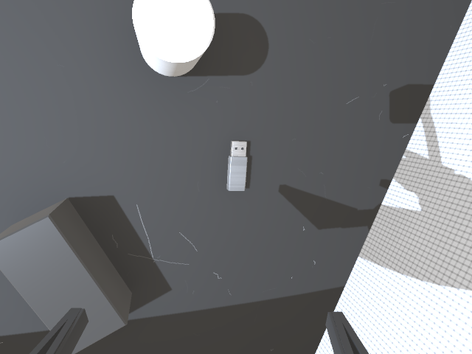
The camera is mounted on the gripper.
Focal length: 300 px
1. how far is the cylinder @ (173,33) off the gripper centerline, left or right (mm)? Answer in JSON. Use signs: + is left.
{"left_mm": 25}
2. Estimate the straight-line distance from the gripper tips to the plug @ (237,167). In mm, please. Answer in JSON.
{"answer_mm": 155}
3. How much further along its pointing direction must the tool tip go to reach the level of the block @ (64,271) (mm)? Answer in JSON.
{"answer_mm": 78}
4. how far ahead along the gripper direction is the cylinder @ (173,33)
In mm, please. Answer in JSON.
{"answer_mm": 111}
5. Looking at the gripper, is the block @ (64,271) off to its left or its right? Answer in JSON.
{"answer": "left"}
